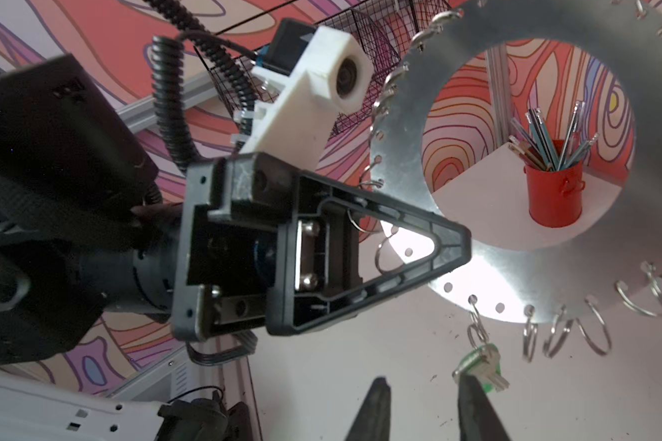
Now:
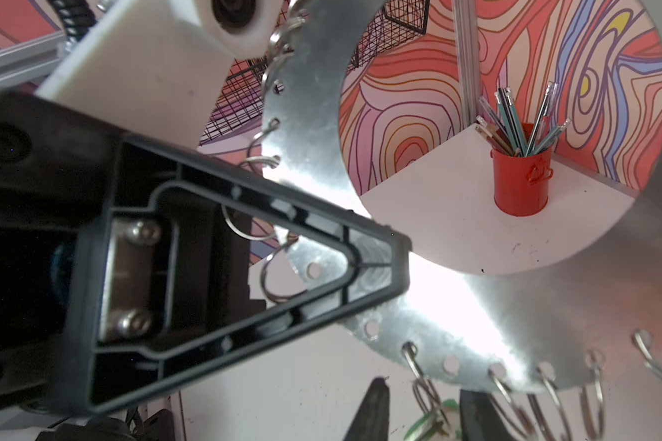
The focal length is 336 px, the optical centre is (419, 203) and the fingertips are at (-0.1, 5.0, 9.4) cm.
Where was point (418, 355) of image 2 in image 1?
[477, 303]
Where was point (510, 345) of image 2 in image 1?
[537, 294]
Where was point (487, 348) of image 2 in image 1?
[522, 296]
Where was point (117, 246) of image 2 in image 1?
[301, 236]
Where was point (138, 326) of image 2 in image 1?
[313, 283]
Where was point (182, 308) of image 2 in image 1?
[332, 275]
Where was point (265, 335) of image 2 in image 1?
[384, 290]
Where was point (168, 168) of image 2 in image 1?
[323, 190]
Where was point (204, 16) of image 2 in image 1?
[332, 92]
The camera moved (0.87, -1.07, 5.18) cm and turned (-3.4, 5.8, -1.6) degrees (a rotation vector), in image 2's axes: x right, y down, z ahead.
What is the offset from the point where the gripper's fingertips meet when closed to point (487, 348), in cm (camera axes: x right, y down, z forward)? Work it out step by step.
Same point in image 1: (522, 296)
Lens distortion: small
Corrected for the turn = (522, 296) rotated by (3.4, -5.8, 1.6) degrees = (482, 275)
Disparity in y = 275 − 348 = -73 px
Pixels from centre = 275 − 203 = 72 px
Depth = (focal length × move down − pixels from centre × move ahead) / disparity = (336 × (-1.07) − 72 × 5.18) / (-73) = (-359.52 − 372.96) / (-73) = -732.48 / (-73) = 10.0 cm
Right of the camera ≈ 2.0 cm
Down from the camera ≈ 4.0 cm
Offset = (right, down, depth) − fingertips = (2.0, 4.0, 10.0) − (-0.1, 5.0, 9.4) = (2.1, -1.0, 0.6) cm
Is that point where the fingertips would close? maybe
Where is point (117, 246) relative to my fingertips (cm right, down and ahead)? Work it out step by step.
Same point in image 1: (301, 236)
Lens distortion: small
Corrected for the turn = (301, 236) rotated by (3.4, -5.8, 1.6) degrees = (261, 213)
Disparity in x = 261 − 117 = 144 px
Pixels from centre = 261 − 419 = -158 px
Depth = (focal length × move right − pixels from centre × move ahead) / disparity = (336 × 0.87 − (-158) × 5.18) / 144 = (292.32 − (-818.44)) / 144 = 1110.76 / 144 = 7.7 cm
Right of the camera = (x − centre x) × depth / focal length = (117 − 419) × 7.7 / 336 = -6.9 cm
Down from the camera = (y − centre y) × depth / focal length = (246 − 203) × 7.7 / 336 = 1.0 cm
Offset = (right, down, depth) − fingertips = (-6.9, 1.0, 7.7) − (-0.1, 5.0, 9.4) = (-6.8, -4.0, -1.7) cm
Is that point where the fingertips would close? no
